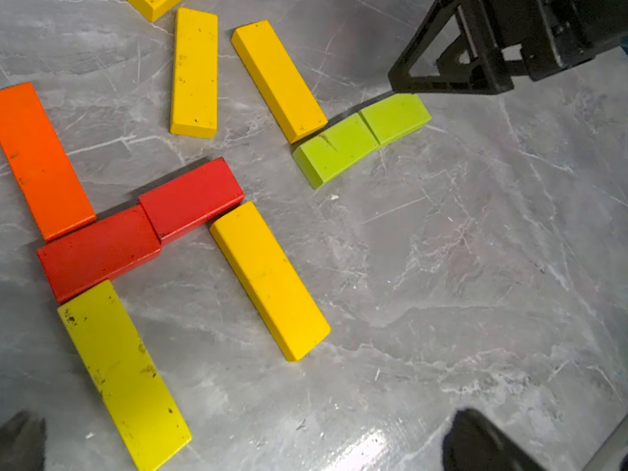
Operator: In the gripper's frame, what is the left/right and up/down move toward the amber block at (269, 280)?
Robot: Right: 1 centimeter, then down: 7 centimeters.
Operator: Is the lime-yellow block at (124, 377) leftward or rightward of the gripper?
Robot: Left.
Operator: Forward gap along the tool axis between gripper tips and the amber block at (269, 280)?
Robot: About 14 centimeters.
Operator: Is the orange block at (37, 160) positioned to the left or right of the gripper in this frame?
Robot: Left.
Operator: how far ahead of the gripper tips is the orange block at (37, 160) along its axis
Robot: About 16 centimeters.
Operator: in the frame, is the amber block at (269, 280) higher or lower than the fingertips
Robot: In the frame, the amber block at (269, 280) appears higher than the fingertips.
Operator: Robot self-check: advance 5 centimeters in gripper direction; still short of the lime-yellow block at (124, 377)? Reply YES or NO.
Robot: YES.
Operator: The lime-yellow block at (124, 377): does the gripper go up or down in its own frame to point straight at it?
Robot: Down.
